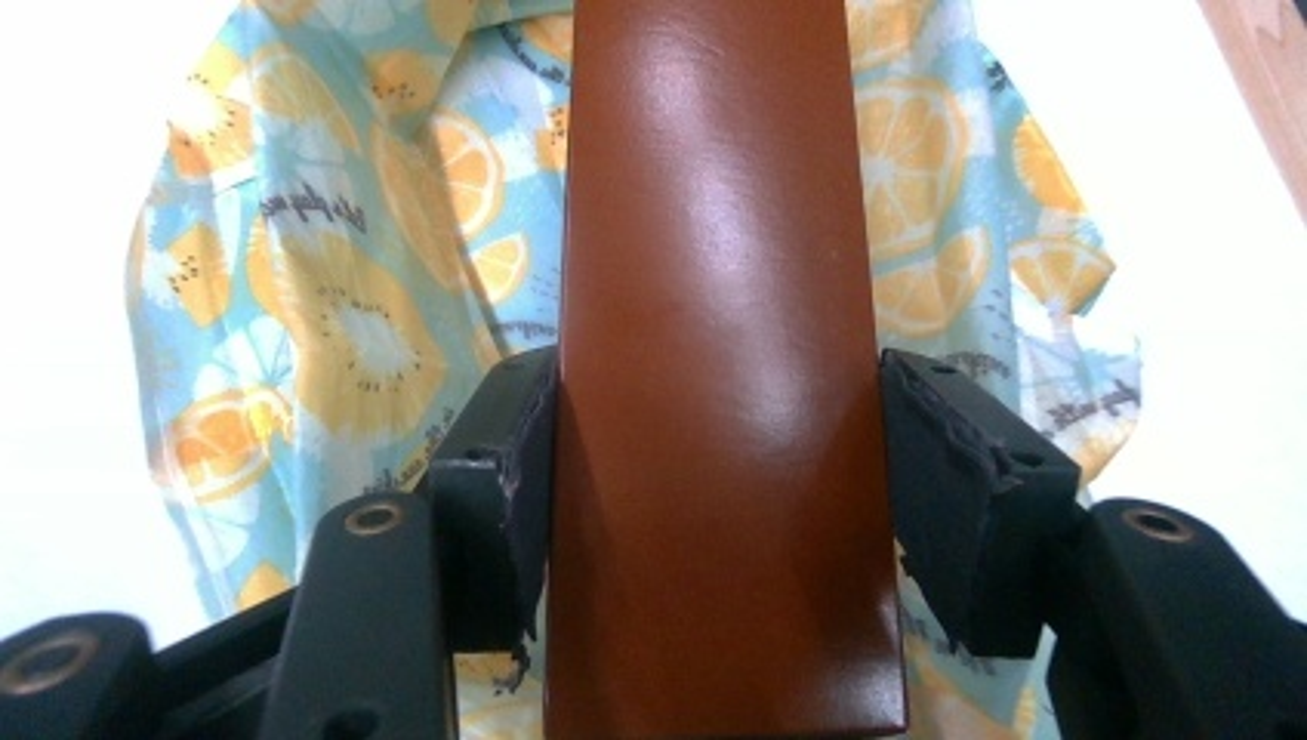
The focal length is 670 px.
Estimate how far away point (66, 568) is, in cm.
17.8
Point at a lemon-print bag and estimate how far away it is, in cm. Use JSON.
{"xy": [346, 238], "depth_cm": 14.8}
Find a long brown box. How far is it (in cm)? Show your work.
Position in the image: (722, 602)
Endpoints: (562, 370), (876, 370)
Apparent size = 876 - 562 = 314 px
Real size: about 4.4 cm
Depth = focal length * real size / apparent size = 670 * 4.4 / 314 = 9.4 cm
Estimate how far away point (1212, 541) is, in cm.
6.3
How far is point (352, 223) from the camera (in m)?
0.151
